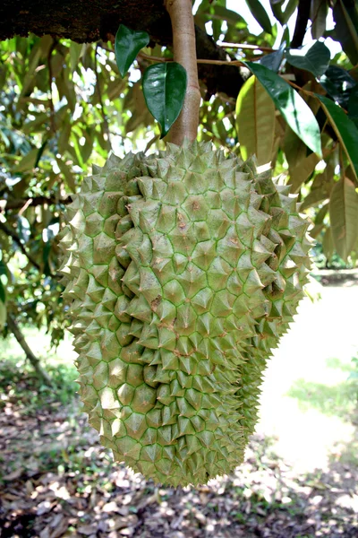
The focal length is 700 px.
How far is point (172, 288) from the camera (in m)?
0.572
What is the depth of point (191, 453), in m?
0.617
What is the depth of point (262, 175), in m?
0.644
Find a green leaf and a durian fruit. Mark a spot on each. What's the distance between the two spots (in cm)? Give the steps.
Green leaf: pixel (290, 106), depth: about 61.3 cm
Durian fruit: pixel (180, 304), depth: about 57.6 cm
Gap across the image: about 19.7 cm
Depth gap = 61.3 - 57.6 = 3.7 cm
Total distance = sqrt(gap across the image^2 + depth gap^2) = sqrt(19.7^2 + 3.7^2) = 20.0 cm
